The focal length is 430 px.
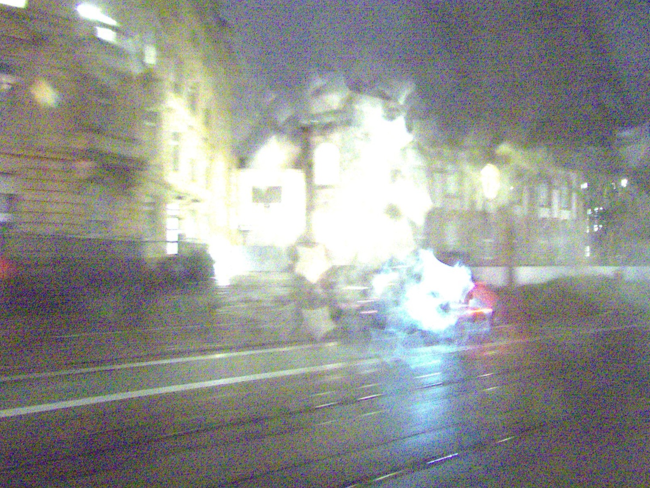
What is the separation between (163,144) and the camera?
71.7 ft

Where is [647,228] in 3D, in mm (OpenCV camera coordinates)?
(25181, -1195, 31897)

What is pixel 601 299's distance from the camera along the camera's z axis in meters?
13.3

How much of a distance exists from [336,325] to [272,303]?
312 cm

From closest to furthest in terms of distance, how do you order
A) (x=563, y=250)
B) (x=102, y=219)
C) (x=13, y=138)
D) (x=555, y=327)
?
(x=555, y=327), (x=13, y=138), (x=102, y=219), (x=563, y=250)

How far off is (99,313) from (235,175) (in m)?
29.7

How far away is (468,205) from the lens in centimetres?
2553

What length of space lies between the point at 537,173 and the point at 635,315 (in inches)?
801

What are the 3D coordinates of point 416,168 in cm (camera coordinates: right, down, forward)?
(528, -420, 2447)

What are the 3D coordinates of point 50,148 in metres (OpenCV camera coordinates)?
(-9.63, -3.21, 15.81)

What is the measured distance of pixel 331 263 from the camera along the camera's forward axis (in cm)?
1828

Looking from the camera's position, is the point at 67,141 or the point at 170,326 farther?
the point at 67,141

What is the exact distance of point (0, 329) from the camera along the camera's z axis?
28.0 feet

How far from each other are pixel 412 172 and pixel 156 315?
17455mm

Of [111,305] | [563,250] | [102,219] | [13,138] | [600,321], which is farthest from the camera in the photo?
[563,250]

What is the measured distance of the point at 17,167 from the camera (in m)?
15.5

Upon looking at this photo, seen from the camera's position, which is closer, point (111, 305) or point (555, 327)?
point (555, 327)

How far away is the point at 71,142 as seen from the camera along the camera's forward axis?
16278mm

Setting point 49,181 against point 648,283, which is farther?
point 648,283

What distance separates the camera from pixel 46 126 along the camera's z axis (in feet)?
52.2

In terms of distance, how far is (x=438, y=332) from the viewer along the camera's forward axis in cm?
827

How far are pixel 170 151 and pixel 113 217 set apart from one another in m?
6.95

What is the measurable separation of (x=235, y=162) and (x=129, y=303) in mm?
28542
